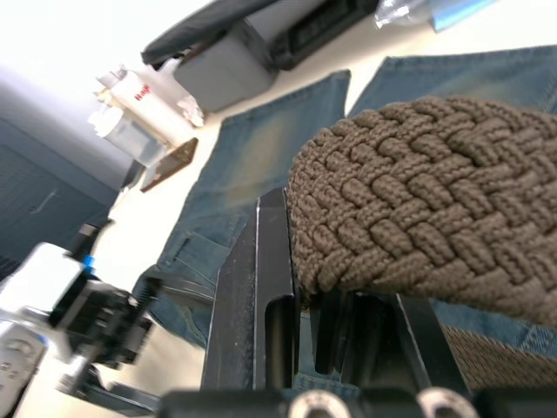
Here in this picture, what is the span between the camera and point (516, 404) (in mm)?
47

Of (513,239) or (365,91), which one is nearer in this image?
(513,239)

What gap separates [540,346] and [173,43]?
2.212ft

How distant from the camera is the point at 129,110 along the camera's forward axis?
76.1 cm

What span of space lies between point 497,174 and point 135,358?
0.911 ft

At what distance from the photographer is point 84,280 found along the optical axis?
237 mm

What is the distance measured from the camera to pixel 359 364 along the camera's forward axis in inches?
2.64

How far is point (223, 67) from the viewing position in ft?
2.084

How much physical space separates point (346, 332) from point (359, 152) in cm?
3.5

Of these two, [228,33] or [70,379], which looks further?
[228,33]

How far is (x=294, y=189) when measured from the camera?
0.071 m

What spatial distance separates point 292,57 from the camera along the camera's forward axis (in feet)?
1.973

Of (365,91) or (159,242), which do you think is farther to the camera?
(159,242)

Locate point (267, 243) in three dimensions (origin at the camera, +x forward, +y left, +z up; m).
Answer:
(0.067, 0.002, -0.007)

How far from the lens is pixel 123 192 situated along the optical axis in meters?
0.861

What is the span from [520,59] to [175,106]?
660mm

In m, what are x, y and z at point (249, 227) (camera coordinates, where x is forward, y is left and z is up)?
(0.072, 0.006, -0.005)

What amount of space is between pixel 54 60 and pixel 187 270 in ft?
2.255

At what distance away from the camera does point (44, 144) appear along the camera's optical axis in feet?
2.997

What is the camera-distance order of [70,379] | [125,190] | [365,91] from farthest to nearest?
[125,190] → [365,91] → [70,379]

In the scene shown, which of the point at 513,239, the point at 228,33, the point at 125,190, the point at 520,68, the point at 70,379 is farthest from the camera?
the point at 125,190

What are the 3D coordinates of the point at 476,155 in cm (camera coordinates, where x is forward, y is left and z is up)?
(5.7, -3.3, 0.8)

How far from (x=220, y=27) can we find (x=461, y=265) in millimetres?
602
